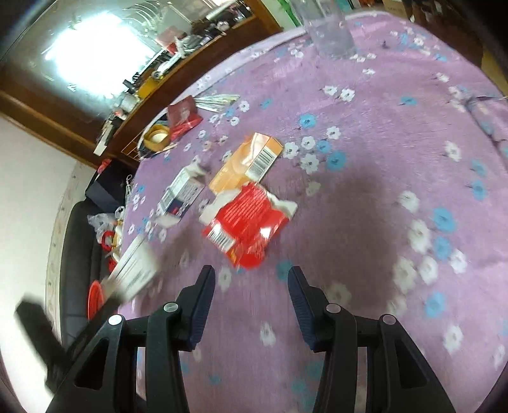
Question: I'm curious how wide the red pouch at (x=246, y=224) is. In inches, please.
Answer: approx. 3.0 inches

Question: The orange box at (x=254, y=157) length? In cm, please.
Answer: approx. 8.4 centimeters

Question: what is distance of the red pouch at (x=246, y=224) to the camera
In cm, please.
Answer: approx. 20.9 centimeters

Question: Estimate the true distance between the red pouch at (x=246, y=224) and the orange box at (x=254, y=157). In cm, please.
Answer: approx. 8.2 centimeters

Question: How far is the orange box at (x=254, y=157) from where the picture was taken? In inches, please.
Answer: approx. 8.9 inches

